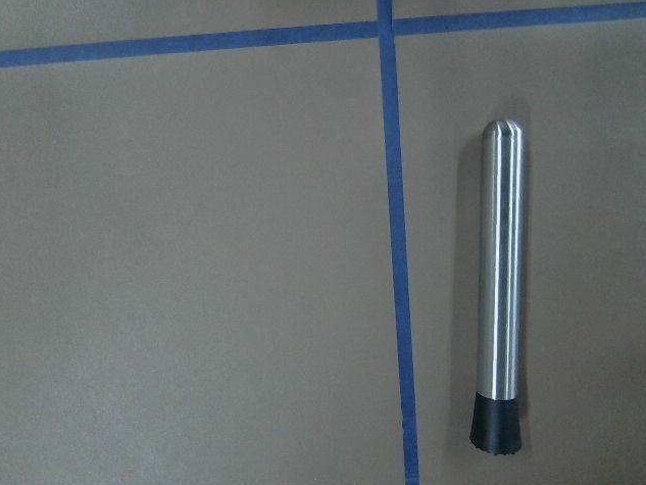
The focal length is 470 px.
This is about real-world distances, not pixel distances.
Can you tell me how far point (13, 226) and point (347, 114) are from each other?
224 mm

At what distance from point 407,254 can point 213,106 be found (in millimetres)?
154

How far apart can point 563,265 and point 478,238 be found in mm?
60

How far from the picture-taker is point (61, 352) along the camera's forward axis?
31.3 centimetres

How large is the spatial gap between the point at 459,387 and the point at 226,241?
184 millimetres

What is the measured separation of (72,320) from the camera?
0.311 metres

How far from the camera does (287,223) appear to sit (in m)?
0.306

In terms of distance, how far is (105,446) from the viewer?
1.055 feet

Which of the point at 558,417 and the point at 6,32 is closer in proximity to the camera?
the point at 6,32

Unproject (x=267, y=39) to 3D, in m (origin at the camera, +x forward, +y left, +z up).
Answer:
(0.291, 0.034, 0.124)

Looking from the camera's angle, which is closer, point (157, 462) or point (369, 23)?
point (369, 23)

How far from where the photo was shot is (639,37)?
294mm

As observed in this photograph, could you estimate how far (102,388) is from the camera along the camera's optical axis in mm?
317

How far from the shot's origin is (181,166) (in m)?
0.300

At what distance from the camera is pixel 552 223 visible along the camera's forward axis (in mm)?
308

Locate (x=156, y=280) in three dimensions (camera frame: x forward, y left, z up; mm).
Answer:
(308, 108, -25)

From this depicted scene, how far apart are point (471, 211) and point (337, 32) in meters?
0.140

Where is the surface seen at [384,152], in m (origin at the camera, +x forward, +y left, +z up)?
(0.301, -0.039, 0.057)

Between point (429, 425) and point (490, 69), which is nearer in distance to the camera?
point (490, 69)

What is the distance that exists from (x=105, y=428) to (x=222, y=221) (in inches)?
6.43

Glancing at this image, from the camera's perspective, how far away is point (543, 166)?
303mm
